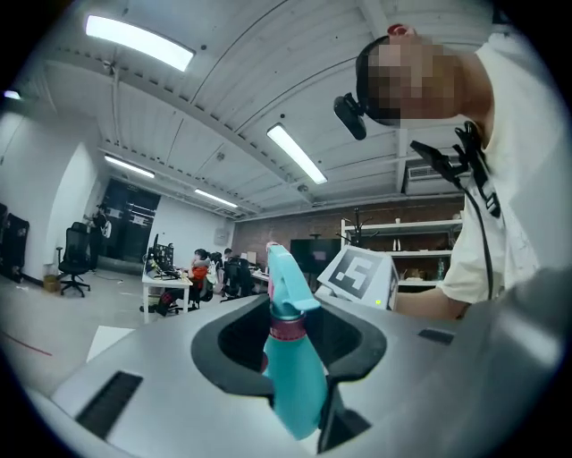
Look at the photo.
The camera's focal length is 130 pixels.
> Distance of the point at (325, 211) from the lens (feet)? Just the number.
11.7
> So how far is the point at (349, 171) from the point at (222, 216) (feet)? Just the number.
16.1
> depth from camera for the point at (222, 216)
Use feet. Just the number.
17.4
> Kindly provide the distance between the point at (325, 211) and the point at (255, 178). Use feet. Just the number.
6.7
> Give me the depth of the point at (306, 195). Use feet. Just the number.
11.3
